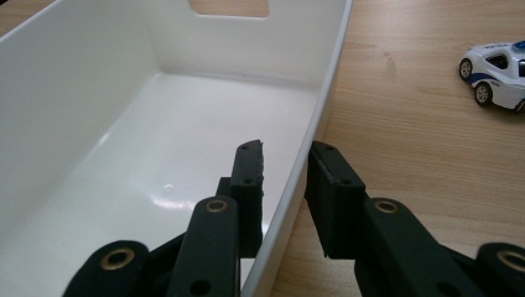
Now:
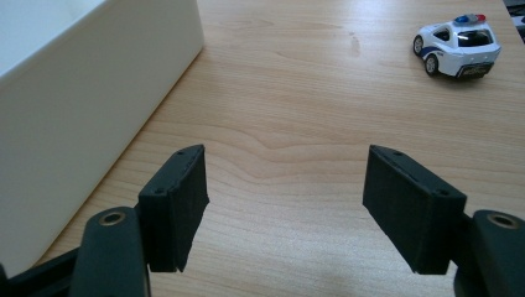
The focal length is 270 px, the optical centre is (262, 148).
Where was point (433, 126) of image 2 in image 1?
[487, 170]
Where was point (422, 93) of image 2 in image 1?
[472, 127]
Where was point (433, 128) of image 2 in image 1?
[487, 172]
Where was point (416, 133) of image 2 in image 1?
[466, 177]
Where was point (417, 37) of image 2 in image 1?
[465, 60]
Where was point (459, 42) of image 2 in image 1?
[520, 71]
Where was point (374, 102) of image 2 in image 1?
[415, 137]
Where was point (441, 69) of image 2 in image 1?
[496, 101]
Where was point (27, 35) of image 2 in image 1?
hidden
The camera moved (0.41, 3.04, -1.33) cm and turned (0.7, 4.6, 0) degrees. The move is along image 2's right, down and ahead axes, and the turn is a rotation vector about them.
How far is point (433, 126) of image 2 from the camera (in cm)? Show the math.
Match in image 1: (487, 170)
Lens distortion: small
Corrected for the turn = (487, 170) rotated by (-0.7, -4.6, 0) degrees = (453, 172)
Parallax in y = 172 - 126 = 46 px
Pixels from centre = 172 - 148 = 24 px
Depth = (focal length · move down - pixels from centre · move ahead) / parallax = (270 · 3.04 - 24 · (-1.33)) / 46 = (820.8 - (-31.92)) / 46 = 852.72 / 46 = 18.5 cm
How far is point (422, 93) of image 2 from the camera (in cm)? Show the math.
Match in image 1: (472, 127)
Lens distortion: small
Corrected for the turn = (472, 127) rotated by (-0.7, -4.6, 0) degrees = (439, 131)
Parallax in y = 131 - 93 = 38 px
Pixels from centre = 131 - 148 = -17 px
Depth = (focal length · move down - pixels from centre · move ahead) / parallax = (270 · 3.04 - (-17) · (-1.33)) / 38 = (820.8 - 22.61) / 38 = 798.19 / 38 = 21.0 cm
